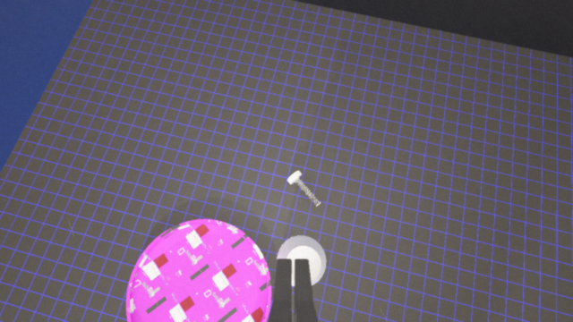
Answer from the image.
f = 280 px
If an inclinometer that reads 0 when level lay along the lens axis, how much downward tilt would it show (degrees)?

about 75 degrees

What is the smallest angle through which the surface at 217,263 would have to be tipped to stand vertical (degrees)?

about 90 degrees

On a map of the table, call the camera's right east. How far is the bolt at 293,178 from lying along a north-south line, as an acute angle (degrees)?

about 39 degrees

